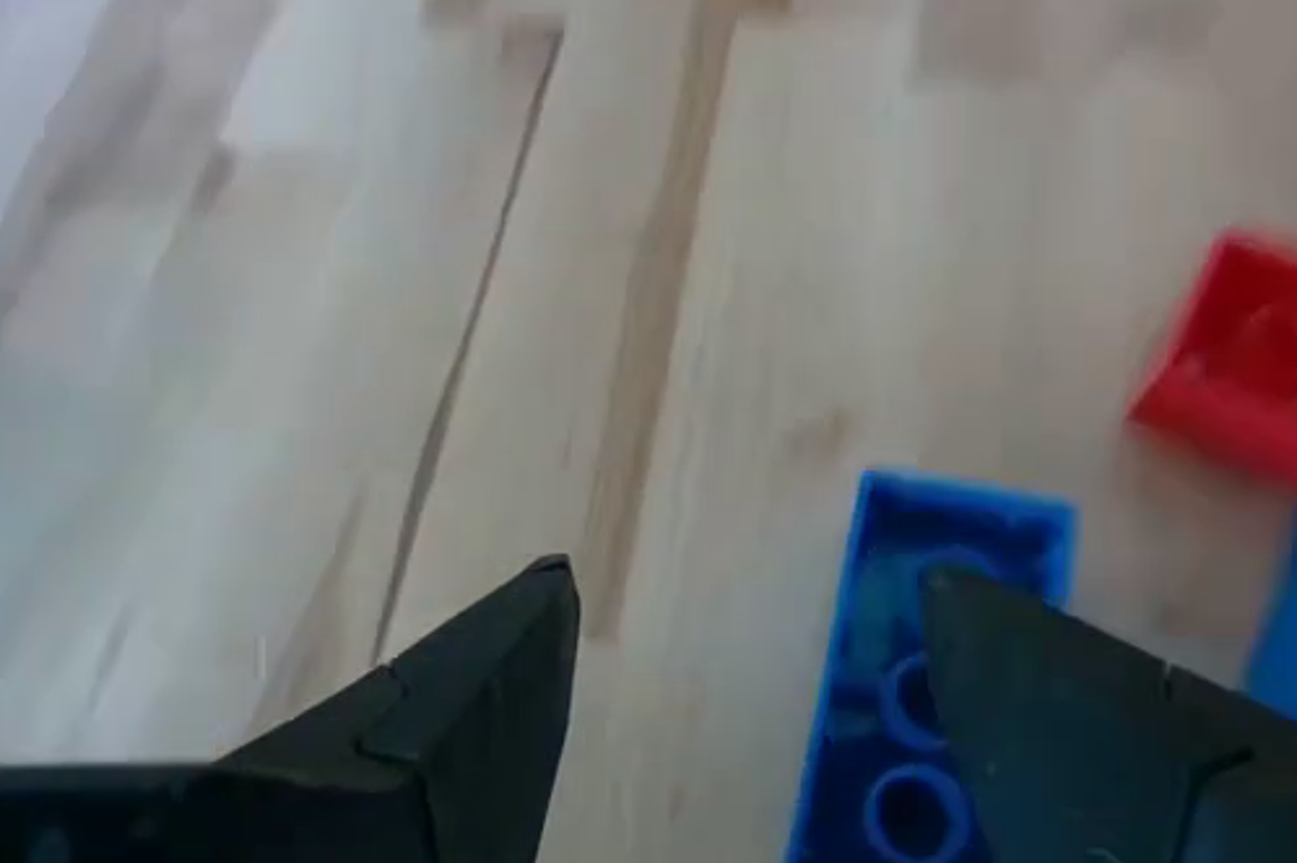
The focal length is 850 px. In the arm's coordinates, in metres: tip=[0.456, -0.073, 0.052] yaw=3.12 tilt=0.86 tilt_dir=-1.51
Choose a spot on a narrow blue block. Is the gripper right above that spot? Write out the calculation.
Narrow blue block: pixel (916, 726)
Spot straight below the gripper: (759, 669)
Offset right in the image ≈ 0.022 m
Offset up in the image ≈ -0.014 m
Image right, in the arm's axes = (cos(yaw), sin(yaw)) = (cos(3.12), sin(3.12)) = (-1.000, 0.022)
Image up, in the arm's axes = (-sin(yaw), cos(yaw)) = (-0.022, -1.000)
Move = offset right · image right + offset up · image up = 0.022 · (-1.000, 0.022) + (-0.014) · (-0.022, -1.000) = (-0.022, 0.014) m
Goal = tip + move = (0.456, -0.073) + (-0.022, 0.014) = (0.434, -0.059) m
Distance to move = √((-0.022)² + 0.014²) = 0.026 m
Lined up (within 0.02 m)? 0.026 ≥ 0.02, so no
